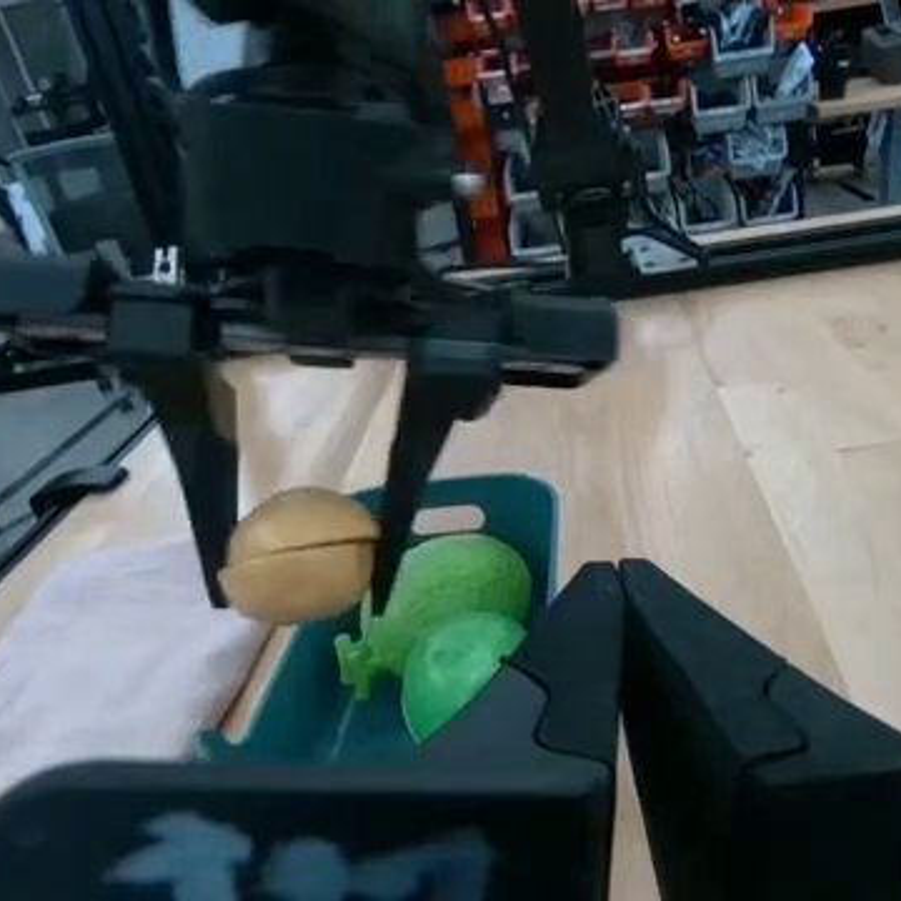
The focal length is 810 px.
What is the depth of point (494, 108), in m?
2.409
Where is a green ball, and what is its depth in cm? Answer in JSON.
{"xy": [456, 659], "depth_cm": 26.6}
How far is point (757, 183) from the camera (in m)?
2.243
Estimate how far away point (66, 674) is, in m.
0.346
